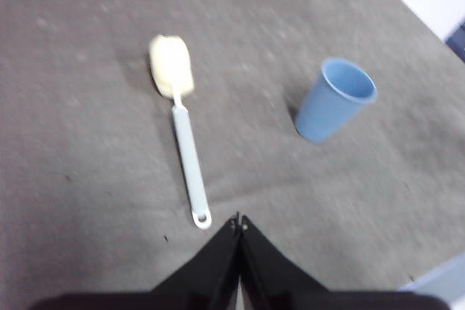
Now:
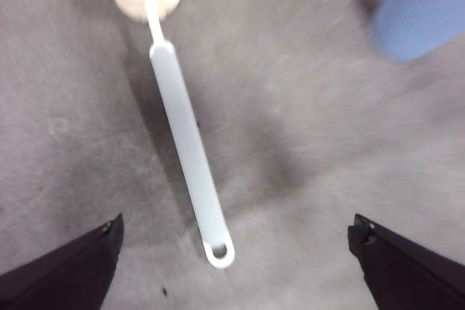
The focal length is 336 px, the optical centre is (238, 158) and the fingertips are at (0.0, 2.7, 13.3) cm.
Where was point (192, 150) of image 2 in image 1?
[192, 162]
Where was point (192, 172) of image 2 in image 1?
[191, 174]
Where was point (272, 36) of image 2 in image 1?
[239, 117]
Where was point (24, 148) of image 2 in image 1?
[89, 148]
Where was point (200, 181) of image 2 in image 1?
[195, 178]
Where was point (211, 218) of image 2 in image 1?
[199, 199]
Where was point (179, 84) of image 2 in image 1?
[188, 127]
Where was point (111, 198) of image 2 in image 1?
[138, 182]
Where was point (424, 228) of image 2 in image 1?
[320, 226]
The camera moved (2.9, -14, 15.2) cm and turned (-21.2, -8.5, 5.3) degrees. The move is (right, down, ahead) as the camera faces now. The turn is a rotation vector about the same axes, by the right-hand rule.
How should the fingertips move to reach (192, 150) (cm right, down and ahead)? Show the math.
Match in image 1: (192, 162)
Lens distortion: small
With the camera's turn undone = (192, 162) rotated by (21.2, 8.5, -5.3) degrees = (236, 35)
Disparity in y = 35 − 150 = -115 px
Pixels from centre = 35 − 158 = -123 px
Depth = (focal length × move down − pixels from centre × move ahead) / disparity = (336 × (-14) − (-123) × 15.2) / (-115) = (-4704 − (-1869.6)) / (-115) = -2834.4 / (-115) = 24.6 cm
Right of the camera = (x − centre x) × depth / focal length = (192 − 238) × 24.6 / 336 = -3.4 cm
Down from the camera = (y − centre y) × depth / focal length = (150 − 158) × 24.6 / 336 = -0.6 cm
From the fingertips = (right, down, depth) − fingertips = (-3.4, -0.6, 24.6) − (0.0, 2.7, 13.3) = (-3.4, -3.3, 11.3) cm
Between the fingers? no
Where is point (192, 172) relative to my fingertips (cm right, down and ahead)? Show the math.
Match in image 1: (191, 174)
Lens distortion: small
With the camera's turn undone = (191, 174) rotated by (21.2, 8.5, -5.3) degrees = (236, 48)
Disparity in y = 48 − 172 = -124 px
Pixels from centre = 48 − 158 = -110 px
Depth = (focal length × move down − pixels from centre × move ahead) / disparity = (336 × (-14) − (-110) × 15.2) / (-124) = (-4704 − (-1672)) / (-124) = -3032 / (-124) = 24.5 cm
Right of the camera = (x − centre x) × depth / focal length = (192 − 238) × 24.5 / 336 = -3.4 cm
Down from the camera = (y − centre y) × depth / focal length = (172 − 158) × 24.5 / 336 = 1.0 cm
From the fingertips = (right, down, depth) − fingertips = (-3.4, 1.0, 24.5) − (0.0, 2.7, 13.3) = (-3.4, -1.7, 11.2) cm
Between the fingers? no
